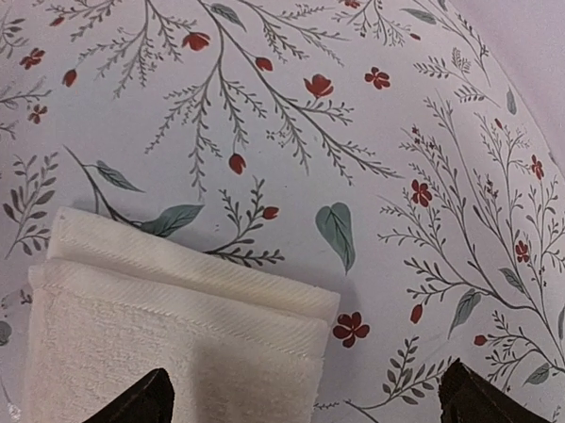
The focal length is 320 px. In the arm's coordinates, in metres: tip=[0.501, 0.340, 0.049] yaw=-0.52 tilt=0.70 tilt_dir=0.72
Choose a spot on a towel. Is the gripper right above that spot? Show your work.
Towel: pixel (240, 352)
Spot straight below the gripper: (288, 369)
Gap right in the picture ≈ -0.019 m
Gap up in the picture ≈ 0.007 m
Picture right, in the arm's axes = (cos(yaw), sin(yaw)) = (cos(-0.52), sin(-0.52)) = (0.868, -0.497)
Picture up, in the arm's axes = (-sin(yaw), cos(yaw)) = (0.497, 0.868)
Move = gap right × picture right + gap up × picture up = -0.019 × (0.868, -0.497) + 0.007 × (0.497, 0.868) = (-0.013, 0.016) m
Goal = tip + move = (0.501, 0.340) + (-0.013, 0.016) = (0.488, 0.356) m
Length of the move = √((-0.013)² + 0.016²) = 0.021 m
Lined up (within 0.02 m)? 0.021 ≥ 0.02, so no
